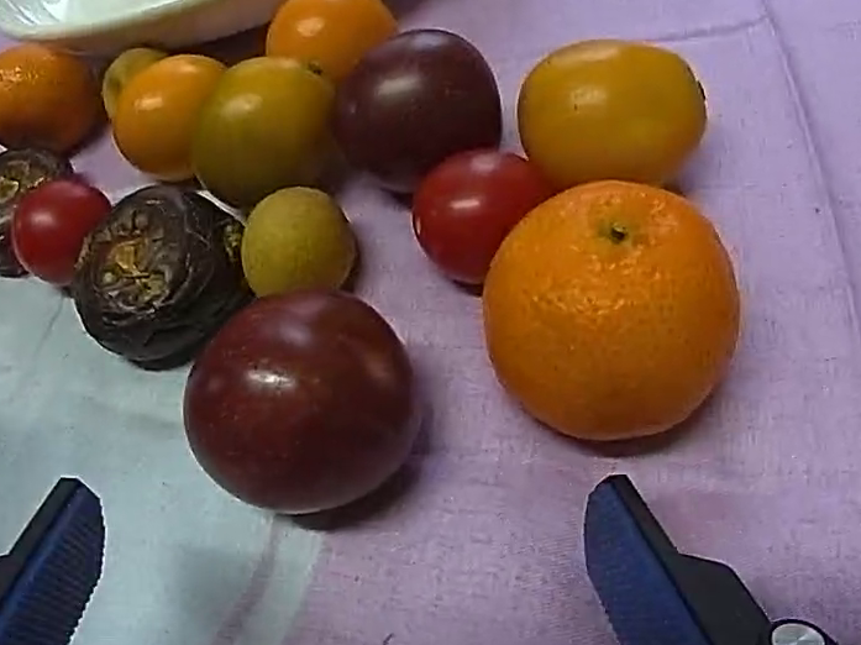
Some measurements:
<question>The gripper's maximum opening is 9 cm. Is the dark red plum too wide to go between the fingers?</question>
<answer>nope</answer>
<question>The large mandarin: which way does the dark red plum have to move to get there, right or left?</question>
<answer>right</answer>
